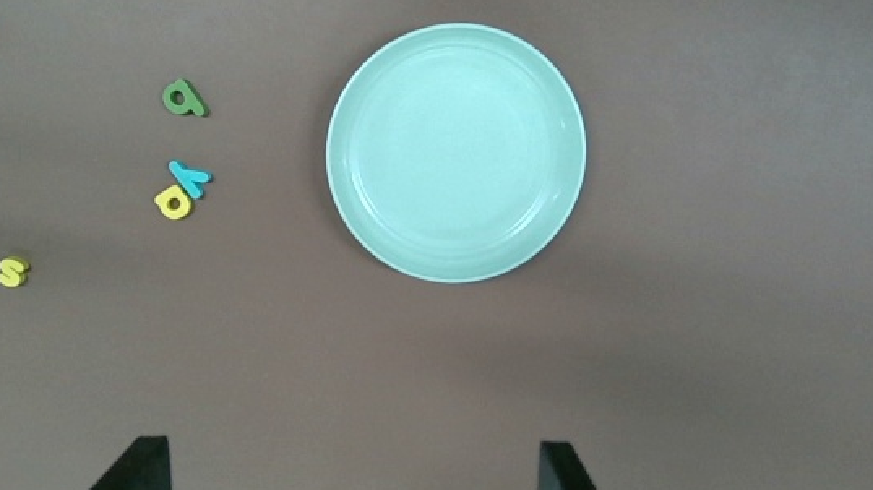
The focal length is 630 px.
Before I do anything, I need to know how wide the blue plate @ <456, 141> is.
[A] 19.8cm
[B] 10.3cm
A

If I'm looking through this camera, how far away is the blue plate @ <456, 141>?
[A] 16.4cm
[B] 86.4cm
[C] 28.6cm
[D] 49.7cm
D

